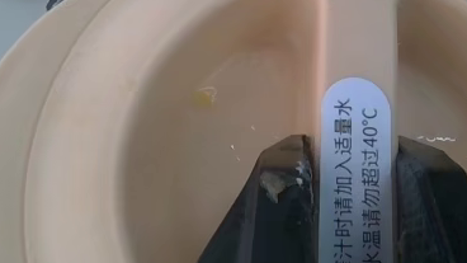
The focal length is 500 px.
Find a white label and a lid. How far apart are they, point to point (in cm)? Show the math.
White label: at (355, 231), depth ≈ 8.6 cm
Lid: at (121, 125), depth ≈ 10.0 cm
Difference in the image plane ≈ 4.9 cm
Depth difference = 10.0 - 8.6 = 1.4 cm
Total distance = √(difference in the image plane² + depth difference²) = √(4.9² + 1.4²) = 5.1 cm
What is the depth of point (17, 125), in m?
0.100
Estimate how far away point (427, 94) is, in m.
0.128
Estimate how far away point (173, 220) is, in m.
0.105
